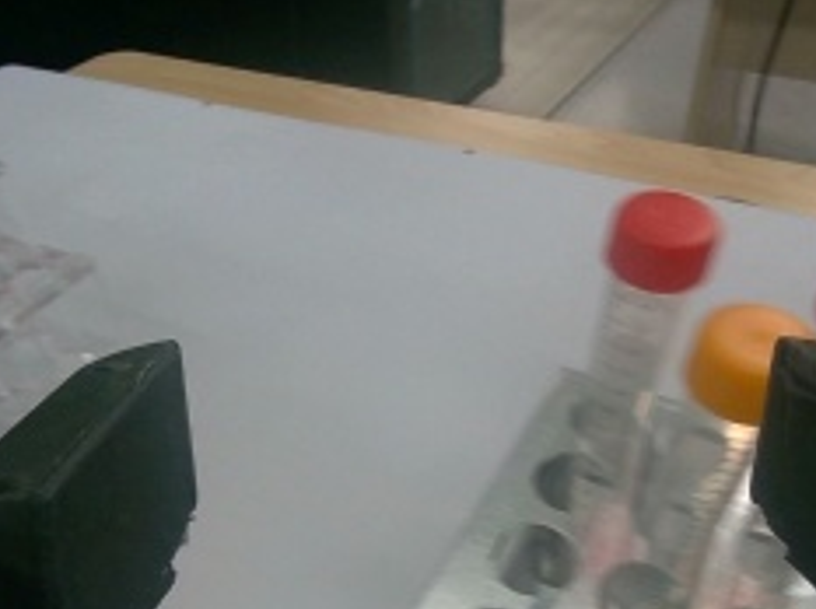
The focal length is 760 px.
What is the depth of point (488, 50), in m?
2.002
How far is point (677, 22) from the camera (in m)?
2.681
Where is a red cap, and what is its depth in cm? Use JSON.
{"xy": [663, 232], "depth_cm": 14.5}
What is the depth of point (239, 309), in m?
0.354
